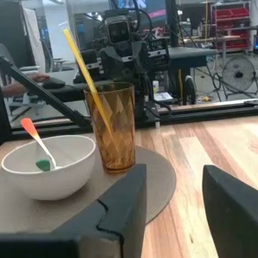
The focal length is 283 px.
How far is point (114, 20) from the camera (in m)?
0.57
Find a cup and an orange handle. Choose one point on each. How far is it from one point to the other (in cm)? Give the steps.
Cup: pixel (113, 126), depth ≈ 51.1 cm
Orange handle: pixel (31, 131), depth ≈ 54.4 cm
Difference in the image plane ≈ 16.4 cm
Depth difference = 54.4 - 51.1 = 3.3 cm
Distance = sqrt(difference in the image plane^2 + depth difference^2) = sqrt(16.4^2 + 3.3^2) = 16.7 cm
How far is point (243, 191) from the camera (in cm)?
8.1
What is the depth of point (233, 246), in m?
0.08
